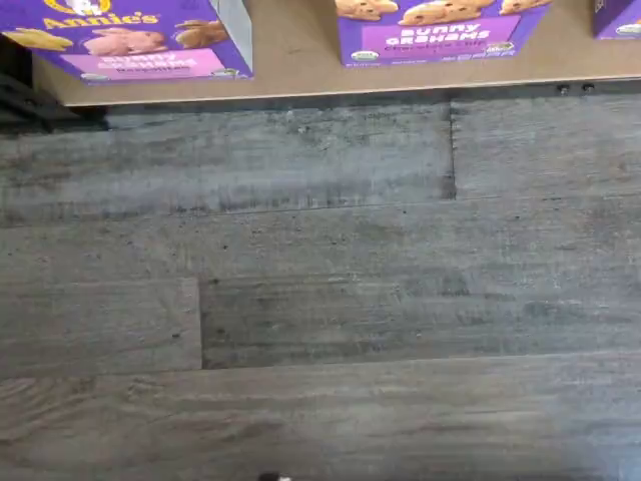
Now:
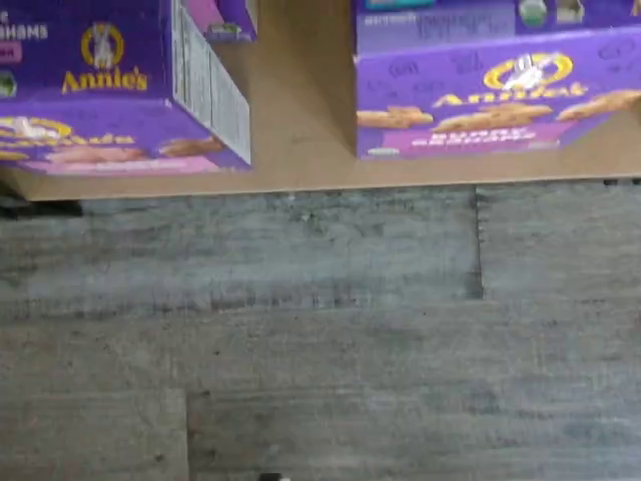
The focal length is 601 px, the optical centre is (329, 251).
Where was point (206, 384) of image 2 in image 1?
[216, 273]
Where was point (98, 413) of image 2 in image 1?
[123, 299]
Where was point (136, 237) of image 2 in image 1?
[155, 148]
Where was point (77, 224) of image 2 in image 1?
[104, 137]
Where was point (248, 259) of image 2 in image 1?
[252, 166]
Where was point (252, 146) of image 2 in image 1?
[254, 57]
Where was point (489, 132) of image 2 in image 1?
[448, 28]
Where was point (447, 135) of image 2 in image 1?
[414, 31]
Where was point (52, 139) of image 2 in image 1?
[94, 16]
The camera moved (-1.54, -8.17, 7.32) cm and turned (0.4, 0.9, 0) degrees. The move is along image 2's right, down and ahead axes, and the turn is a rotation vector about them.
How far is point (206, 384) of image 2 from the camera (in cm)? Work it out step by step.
Match in image 1: (216, 273)
Lens distortion: small
Without the rotation = (216, 273) rotated by (-0.4, -0.9, 0) degrees = (206, 277)
Shift in y = 277 - 384 = -107 px
Pixels from centre = 277 - 251 = 26 px
Depth = (focal length * move down - pixels from centre * move ahead) / shift = (601 * (-8.17) - 26 * 7.32) / (-107) = (-4910.17 - 190.32) / (-107) = -5100.49 / (-107) = 47.7 cm
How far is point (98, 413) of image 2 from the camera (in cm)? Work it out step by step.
Match in image 1: (123, 299)
Lens distortion: small
Without the rotation = (123, 299) rotated by (-0.4, -0.9, 0) degrees = (112, 304)
Shift in y = 304 - 413 = -109 px
Pixels from centre = 304 - 251 = 53 px
Depth = (focal length * move down - pixels from centre * move ahead) / shift = (601 * (-8.17) - 53 * 7.32) / (-109) = (-4910.17 - 387.96) / (-109) = -5298.13 / (-109) = 48.6 cm
